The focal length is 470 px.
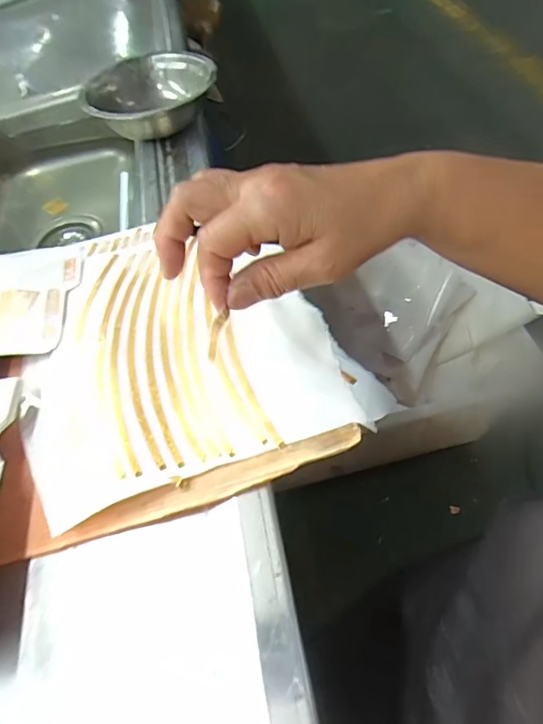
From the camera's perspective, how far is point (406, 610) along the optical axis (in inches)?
13.69

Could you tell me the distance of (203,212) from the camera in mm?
249

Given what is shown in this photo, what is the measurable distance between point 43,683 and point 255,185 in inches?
11.94

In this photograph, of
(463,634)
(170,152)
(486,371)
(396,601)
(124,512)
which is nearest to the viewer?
(463,634)

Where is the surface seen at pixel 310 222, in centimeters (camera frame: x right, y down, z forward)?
(1.9, -6.8, 23.0)

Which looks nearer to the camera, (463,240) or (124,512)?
(463,240)

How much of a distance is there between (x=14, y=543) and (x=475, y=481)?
0.878 meters

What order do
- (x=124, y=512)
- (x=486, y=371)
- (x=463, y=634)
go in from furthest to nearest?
(x=486, y=371), (x=124, y=512), (x=463, y=634)

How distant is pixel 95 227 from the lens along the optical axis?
0.686 metres

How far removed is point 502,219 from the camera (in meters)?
0.246

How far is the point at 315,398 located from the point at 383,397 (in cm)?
4.6

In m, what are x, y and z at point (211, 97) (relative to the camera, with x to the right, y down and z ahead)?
(-0.179, -0.795, 1.418)

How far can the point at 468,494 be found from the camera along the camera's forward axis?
3.085 feet

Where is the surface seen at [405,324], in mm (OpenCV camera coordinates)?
(258, -73, 909)

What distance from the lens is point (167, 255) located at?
26.1 centimetres

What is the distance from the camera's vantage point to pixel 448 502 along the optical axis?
945mm

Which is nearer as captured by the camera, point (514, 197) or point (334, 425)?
point (514, 197)

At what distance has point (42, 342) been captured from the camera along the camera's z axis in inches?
15.57

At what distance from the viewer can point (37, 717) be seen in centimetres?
26.4

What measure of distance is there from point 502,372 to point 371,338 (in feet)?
0.803

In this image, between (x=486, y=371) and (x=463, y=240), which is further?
(x=486, y=371)

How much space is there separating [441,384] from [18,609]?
768mm
